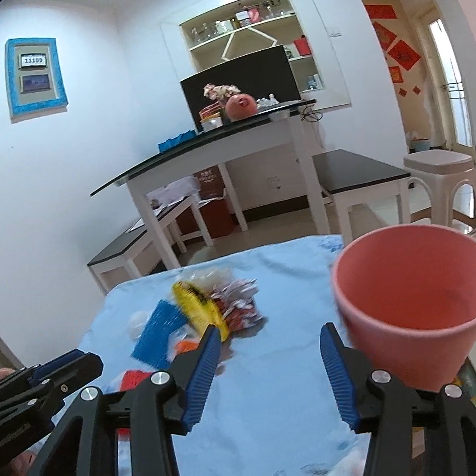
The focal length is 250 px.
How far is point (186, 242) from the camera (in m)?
2.054
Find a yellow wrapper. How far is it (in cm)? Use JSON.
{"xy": [200, 309], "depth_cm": 29.1}
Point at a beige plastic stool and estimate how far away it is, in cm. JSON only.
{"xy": [443, 170], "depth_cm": 73.7}
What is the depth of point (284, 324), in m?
0.309
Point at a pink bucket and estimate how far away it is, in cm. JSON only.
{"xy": [416, 290], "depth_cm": 37.6}
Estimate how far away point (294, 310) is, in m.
0.323
